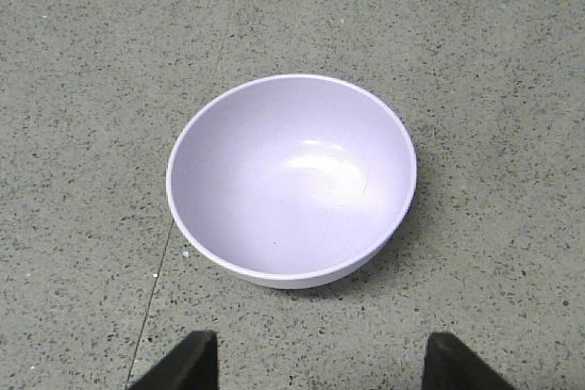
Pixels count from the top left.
[request] How far in front of the tool tip does the bowl sit along the gripper's axis, ignoring sideways offset, in mm? Digits only.
[reply] 231
[request] If I wanted my jaws lined up with the bowl, how far would I slide sideways, in mm?
[reply] 18 to the left
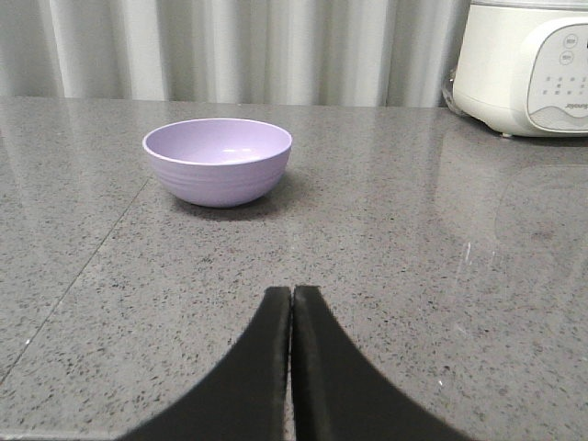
[request] How far in front of the tool tip does the bowl sit along the gripper's axis, ignoring sideways offset, in mm? Digits only.
[reply] 241
[request] If I wanted my jaws lined up with the bowl, how far would I slide sideways, in mm?
[reply] 68 to the left
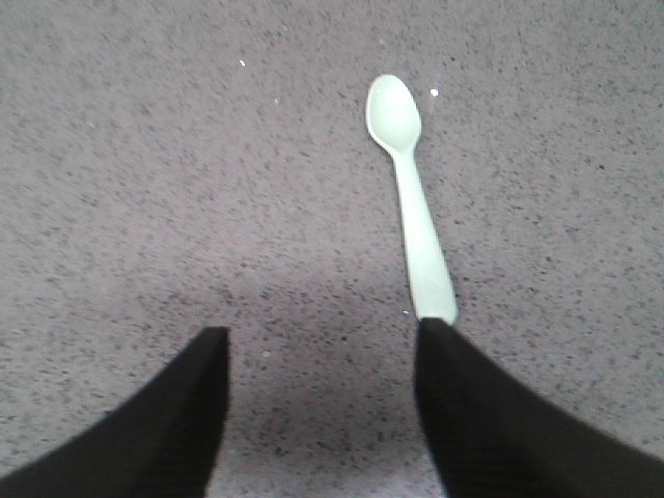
[request] How far in front of the tool tip does the spoon @ (392, 116) sit along the gripper's axis, ignoring sideways offset, in mm? Digits only.
[reply] 221
[request] If I wanted my jaws lined up with the spoon @ (392, 116), how far would I slide sideways, in mm?
[reply] 49 to the right
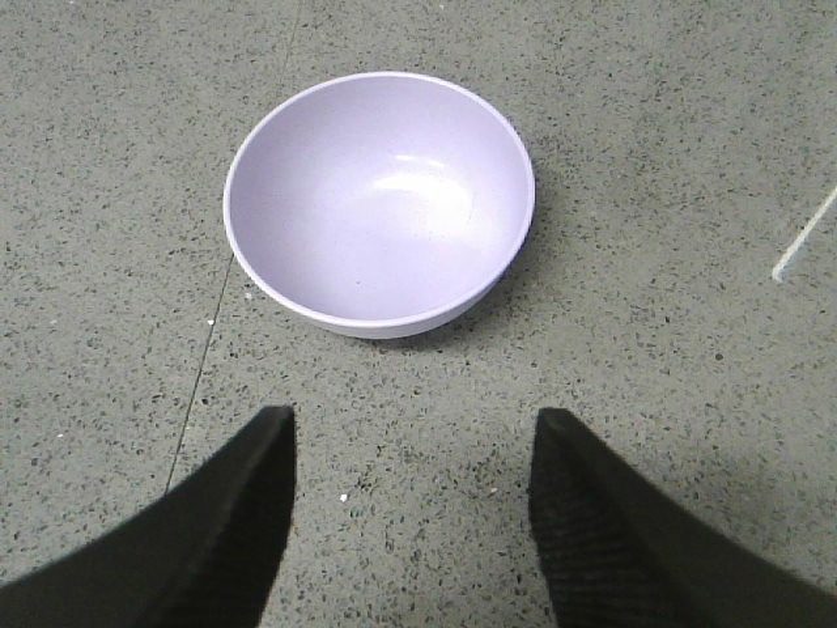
[request] How far in front of the tool tip does the bowl sit along the gripper's axis, ignoring sideways offset, in mm? Digits only.
[reply] 231
[request] If I wanted my jaws lined up with the bowl, how far would I slide sideways, in mm?
[reply] 17 to the left
